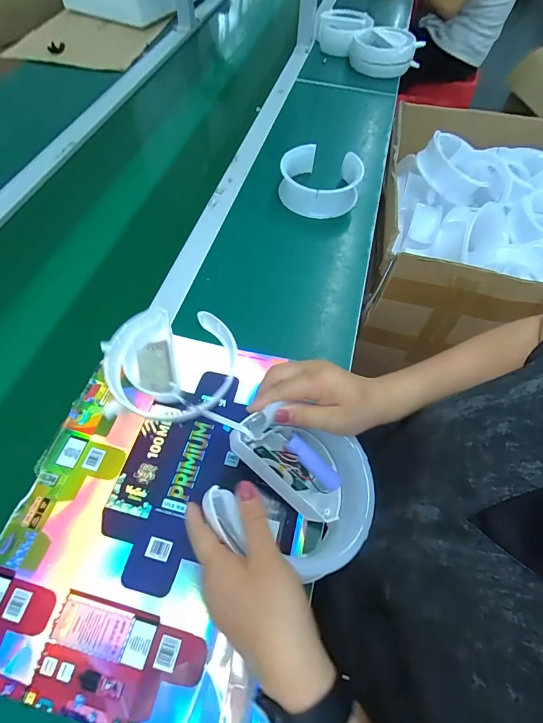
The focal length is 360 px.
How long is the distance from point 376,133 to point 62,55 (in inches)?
32.84

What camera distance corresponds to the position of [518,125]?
28.22 inches

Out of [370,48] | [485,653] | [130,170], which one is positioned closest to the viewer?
[485,653]

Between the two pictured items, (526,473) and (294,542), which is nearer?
(526,473)

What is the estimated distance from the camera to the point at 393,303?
61.3 centimetres

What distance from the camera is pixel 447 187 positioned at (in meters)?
0.71

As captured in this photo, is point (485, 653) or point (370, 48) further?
point (370, 48)

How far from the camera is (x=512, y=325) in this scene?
0.41m

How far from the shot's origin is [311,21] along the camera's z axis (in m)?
0.98

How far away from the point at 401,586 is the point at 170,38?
135.1cm

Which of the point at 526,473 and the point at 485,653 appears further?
the point at 526,473

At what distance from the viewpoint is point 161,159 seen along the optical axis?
4.852 ft

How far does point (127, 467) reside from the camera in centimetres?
39.8

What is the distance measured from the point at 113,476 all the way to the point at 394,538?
287mm

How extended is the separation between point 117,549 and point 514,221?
771 millimetres

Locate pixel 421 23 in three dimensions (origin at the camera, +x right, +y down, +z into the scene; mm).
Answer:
(557, -1257, 1322)

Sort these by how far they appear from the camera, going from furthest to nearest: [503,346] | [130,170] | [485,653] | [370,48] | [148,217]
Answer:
[148,217], [130,170], [370,48], [503,346], [485,653]

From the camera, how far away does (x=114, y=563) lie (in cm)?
35.1

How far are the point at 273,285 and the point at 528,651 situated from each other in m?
0.45

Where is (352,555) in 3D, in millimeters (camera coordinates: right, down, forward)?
(67, 160, 305)

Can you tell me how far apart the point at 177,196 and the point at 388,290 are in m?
1.37

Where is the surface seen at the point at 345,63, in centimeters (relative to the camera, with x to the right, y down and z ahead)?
(19.0, -76.7, 91.6)

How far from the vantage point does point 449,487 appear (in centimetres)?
24.0
